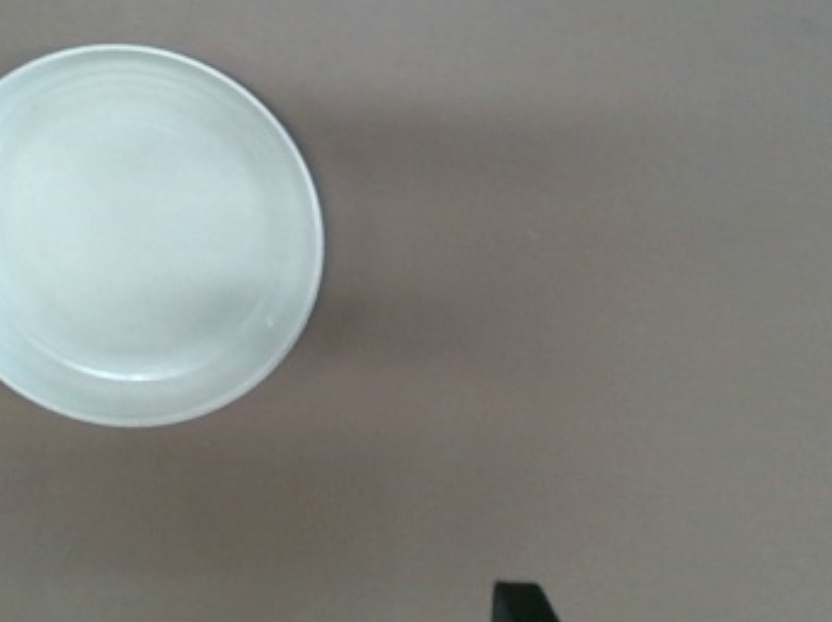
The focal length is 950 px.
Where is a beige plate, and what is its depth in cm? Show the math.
Location: (125, 235)
Edge pixels: (124, 45), (124, 425)
Span in the image = 425 − 45 = 380 px
Actual span ≈ 19.9 cm
Distance = focal length × actual span ÷ span in the image = 950 × 19.9 ÷ 380 = 49.8 cm
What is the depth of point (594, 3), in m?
0.46
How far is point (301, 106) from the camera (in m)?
0.48
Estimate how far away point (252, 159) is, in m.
0.48
